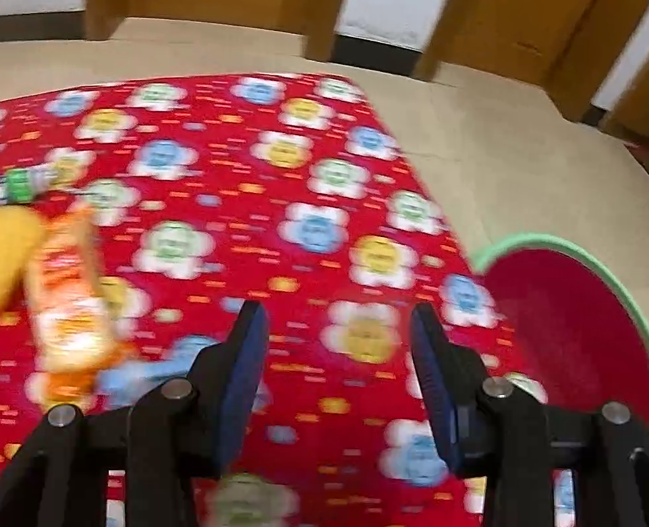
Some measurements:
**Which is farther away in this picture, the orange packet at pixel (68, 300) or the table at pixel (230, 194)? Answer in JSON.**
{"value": "table"}

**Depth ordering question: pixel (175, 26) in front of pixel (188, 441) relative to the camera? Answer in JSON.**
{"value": false}

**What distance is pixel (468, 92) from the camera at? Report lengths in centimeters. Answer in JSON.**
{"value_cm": 154.1}

